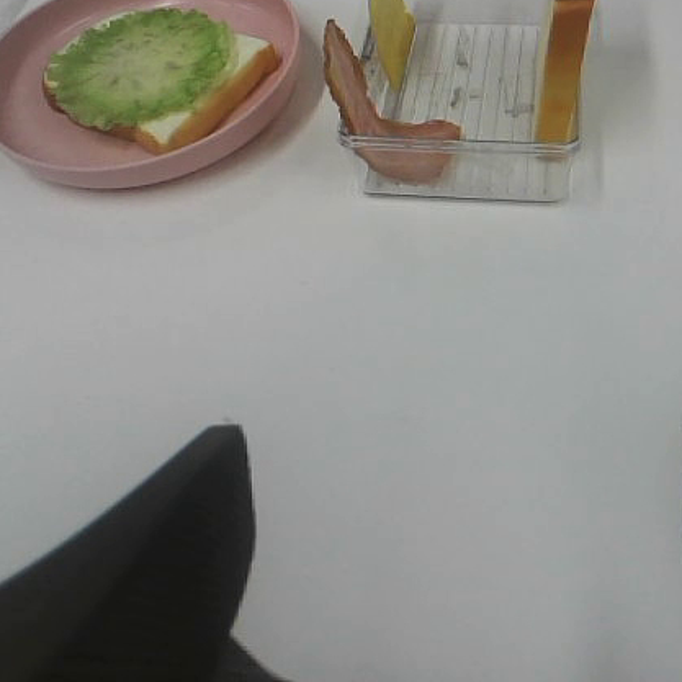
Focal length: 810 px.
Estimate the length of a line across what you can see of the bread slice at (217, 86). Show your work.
Actual size: about 10.7 cm
Edges: (143, 144), (271, 46)
Size in pixels = sqrt((271 - 143)^2 + (144 - 46)^2) = 161 px
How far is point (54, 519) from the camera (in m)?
0.365
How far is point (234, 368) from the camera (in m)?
0.409
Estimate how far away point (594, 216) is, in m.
0.463
